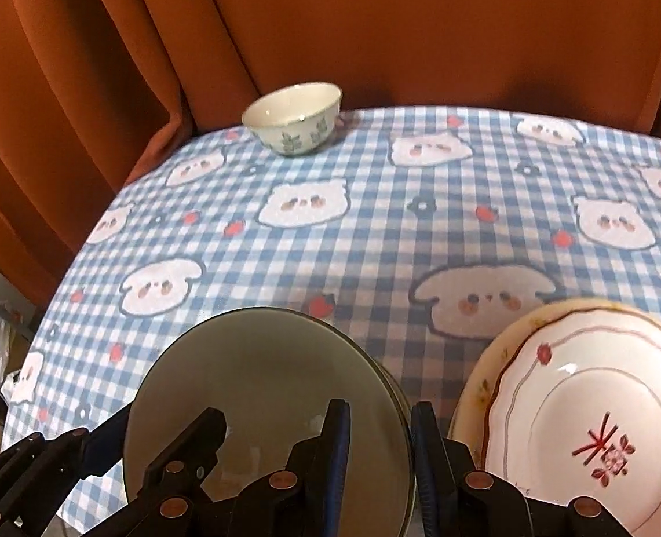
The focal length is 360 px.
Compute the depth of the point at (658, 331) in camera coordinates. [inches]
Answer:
6.1 inches
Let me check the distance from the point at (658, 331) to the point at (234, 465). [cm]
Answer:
26.2 centimetres
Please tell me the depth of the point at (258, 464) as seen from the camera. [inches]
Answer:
5.4 inches
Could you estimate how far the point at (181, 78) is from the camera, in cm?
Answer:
45.3 centimetres
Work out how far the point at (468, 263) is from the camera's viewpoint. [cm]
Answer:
28.4 centimetres
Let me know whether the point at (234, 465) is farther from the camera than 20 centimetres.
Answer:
no
